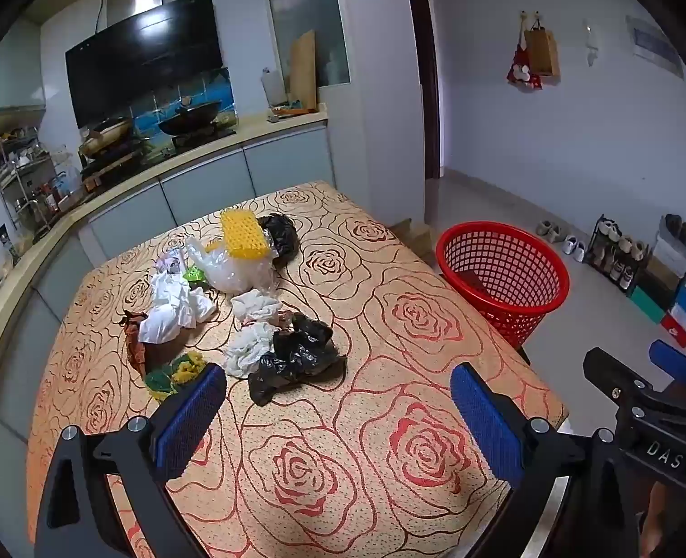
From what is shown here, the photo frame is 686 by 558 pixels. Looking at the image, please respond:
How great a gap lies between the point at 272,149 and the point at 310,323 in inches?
40.80

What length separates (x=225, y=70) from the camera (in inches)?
44.67

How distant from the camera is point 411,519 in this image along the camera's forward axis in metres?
0.134

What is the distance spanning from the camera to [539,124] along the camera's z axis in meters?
1.327

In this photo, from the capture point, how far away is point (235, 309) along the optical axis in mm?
260

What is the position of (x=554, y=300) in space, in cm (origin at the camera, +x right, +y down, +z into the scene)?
(26.1, 2.4, 27.1)

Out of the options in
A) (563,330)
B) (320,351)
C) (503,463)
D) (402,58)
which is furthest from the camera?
(563,330)

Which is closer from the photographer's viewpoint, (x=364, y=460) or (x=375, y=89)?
(x=364, y=460)

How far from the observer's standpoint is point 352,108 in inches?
35.71

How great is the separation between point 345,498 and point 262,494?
6.3cm

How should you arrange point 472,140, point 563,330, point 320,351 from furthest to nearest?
point 472,140 → point 563,330 → point 320,351

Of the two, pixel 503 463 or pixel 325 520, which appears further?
pixel 325 520

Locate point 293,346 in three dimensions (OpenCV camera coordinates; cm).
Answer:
(-4.0, 5.5, 22.0)

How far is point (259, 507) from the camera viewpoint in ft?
0.485

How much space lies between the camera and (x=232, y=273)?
294mm

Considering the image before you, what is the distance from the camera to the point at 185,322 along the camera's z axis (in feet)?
0.892

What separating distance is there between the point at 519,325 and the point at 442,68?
2427mm

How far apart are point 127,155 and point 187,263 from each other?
0.886 m

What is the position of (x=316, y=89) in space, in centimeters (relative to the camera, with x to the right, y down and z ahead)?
(-11.1, -82.5, 100.4)

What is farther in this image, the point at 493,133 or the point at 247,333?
the point at 493,133

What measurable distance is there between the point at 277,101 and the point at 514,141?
1658 millimetres

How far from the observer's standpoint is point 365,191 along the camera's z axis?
1111 mm

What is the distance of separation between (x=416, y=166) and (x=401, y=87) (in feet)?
1.191
